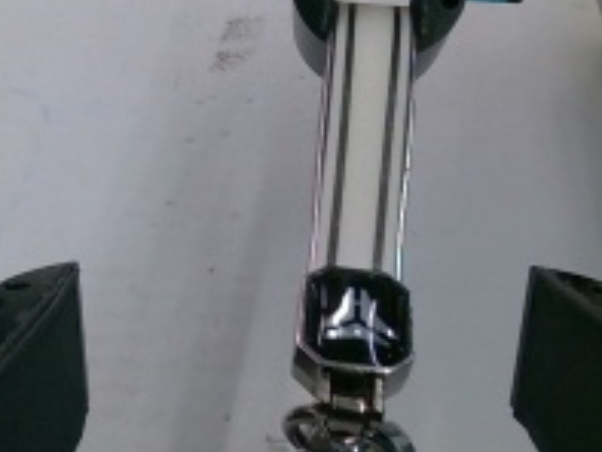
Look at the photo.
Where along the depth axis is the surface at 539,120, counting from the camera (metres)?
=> 0.356 meters
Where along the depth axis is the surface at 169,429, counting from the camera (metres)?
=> 0.244 meters
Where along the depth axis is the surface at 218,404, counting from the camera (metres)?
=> 0.252 meters
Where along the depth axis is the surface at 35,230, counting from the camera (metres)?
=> 0.303 meters
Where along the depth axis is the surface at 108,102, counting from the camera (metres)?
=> 0.358 meters
